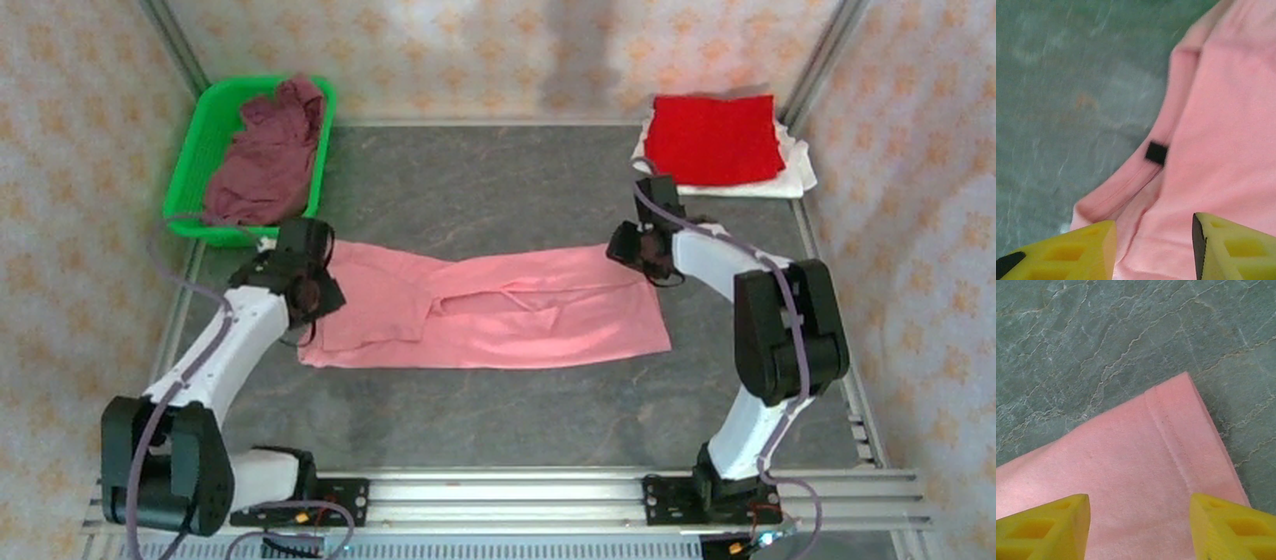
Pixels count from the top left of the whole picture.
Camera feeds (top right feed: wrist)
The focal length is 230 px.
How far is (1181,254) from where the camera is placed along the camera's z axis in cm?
17.1

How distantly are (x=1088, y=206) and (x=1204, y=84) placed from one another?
0.422ft

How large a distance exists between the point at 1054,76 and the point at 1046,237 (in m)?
0.12

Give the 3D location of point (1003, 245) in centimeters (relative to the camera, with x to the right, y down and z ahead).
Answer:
(-10.1, 8.1, 18.1)

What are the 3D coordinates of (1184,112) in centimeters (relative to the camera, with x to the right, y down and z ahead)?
(3.7, -2.1, 17.3)

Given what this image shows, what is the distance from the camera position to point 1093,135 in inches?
7.00

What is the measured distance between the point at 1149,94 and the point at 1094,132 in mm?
51

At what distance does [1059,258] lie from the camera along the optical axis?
66mm

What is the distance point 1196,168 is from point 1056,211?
11.1cm

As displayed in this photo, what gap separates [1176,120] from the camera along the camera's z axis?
0.17 metres

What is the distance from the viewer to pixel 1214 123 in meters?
0.17

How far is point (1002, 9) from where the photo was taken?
183 mm

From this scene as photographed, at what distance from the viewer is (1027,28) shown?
18.2 centimetres

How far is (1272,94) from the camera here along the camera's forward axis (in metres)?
0.17
